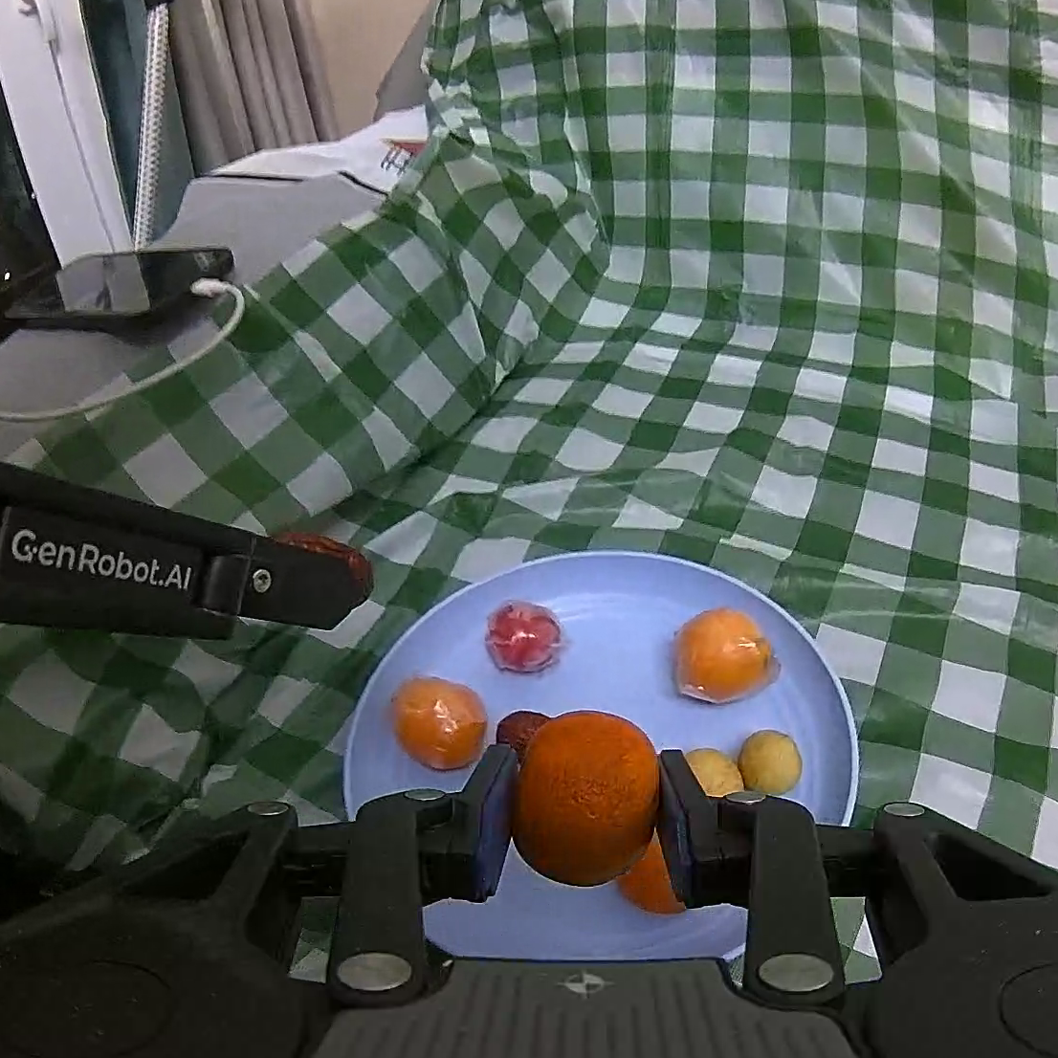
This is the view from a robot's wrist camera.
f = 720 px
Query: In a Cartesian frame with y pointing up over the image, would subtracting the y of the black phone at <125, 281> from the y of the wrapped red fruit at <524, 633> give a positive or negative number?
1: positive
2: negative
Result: 2
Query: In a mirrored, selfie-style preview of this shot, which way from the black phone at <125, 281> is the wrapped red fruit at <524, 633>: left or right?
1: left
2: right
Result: 1
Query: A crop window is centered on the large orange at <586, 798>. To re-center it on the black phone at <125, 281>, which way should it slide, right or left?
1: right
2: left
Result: 2
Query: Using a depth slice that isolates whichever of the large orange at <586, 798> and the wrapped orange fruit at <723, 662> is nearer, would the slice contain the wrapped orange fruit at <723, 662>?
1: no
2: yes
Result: 1
